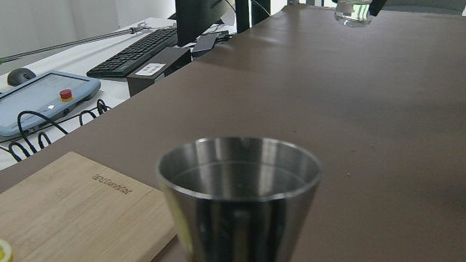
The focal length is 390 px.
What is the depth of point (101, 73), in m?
1.15
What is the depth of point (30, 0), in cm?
262.8
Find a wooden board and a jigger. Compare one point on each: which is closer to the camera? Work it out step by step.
Wooden board: at (82, 224), depth ≈ 44.9 cm
Jigger: at (245, 212), depth ≈ 14.0 cm
Comparison: 14.0 < 44.9
Answer: jigger
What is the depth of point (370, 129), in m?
0.61
